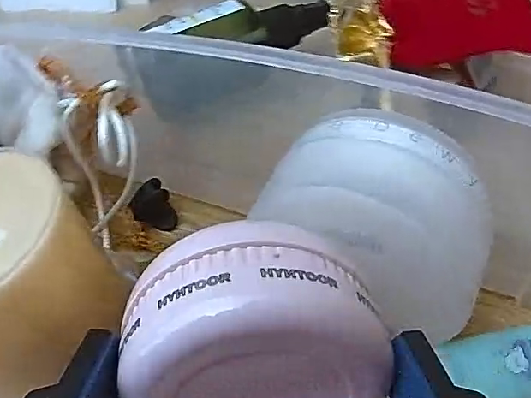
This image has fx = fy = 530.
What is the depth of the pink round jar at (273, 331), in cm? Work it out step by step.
Physical span ≈ 5.3 cm
Edges: (118, 383), (370, 299)
Span in the image = √((370 - 118)² + (383 - 299)²) = 266 px
Distance = focal length · physical span / span in the image = 530 · 5.3 / 266 = 10.6 cm
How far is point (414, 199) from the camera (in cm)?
11.7
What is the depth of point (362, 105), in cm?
12.6
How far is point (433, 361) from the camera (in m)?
0.096
